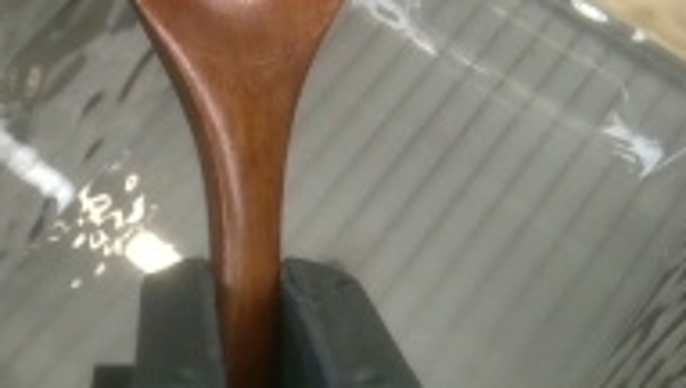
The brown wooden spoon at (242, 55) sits 8.0 centimeters from the camera.
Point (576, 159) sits 25.8 centimeters from the camera.
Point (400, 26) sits 26.7 centimeters from the camera.
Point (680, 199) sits 25.7 centimeters from the camera.
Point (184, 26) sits 7.8 centimeters from the camera.
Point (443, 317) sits 23.1 centimeters from the camera.
